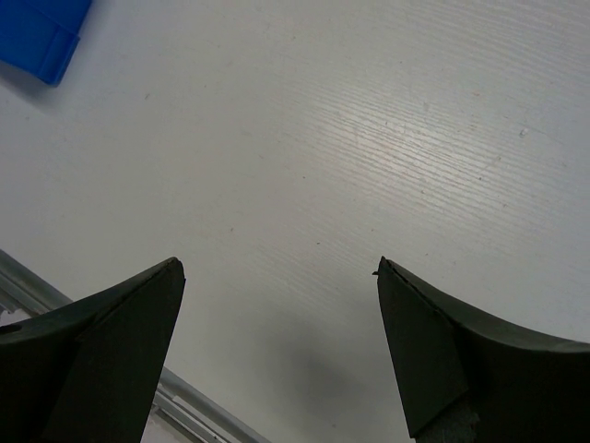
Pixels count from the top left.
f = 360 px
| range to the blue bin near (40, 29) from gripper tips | 13 inches |
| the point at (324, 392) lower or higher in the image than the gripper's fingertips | lower |
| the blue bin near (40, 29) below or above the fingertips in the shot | above |
